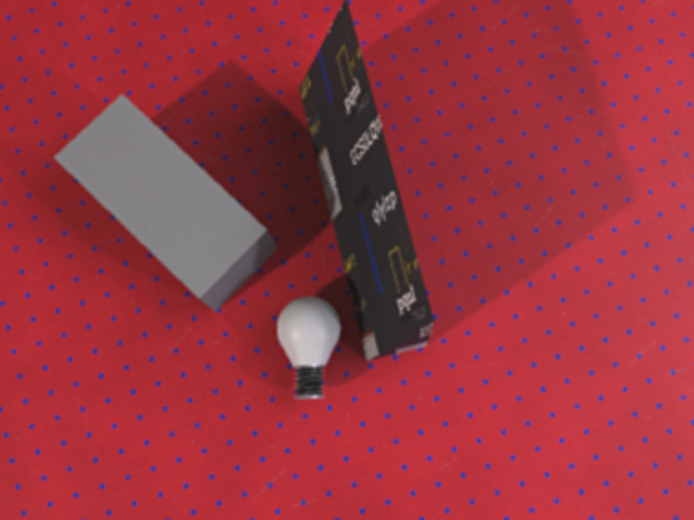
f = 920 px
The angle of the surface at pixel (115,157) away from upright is 90 deg.
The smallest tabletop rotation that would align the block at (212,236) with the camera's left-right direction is 44 deg.
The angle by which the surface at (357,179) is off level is 71 deg.
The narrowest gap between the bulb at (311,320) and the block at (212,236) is 0.025 m.
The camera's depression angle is 78 deg.
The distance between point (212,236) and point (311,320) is 0.056 m.
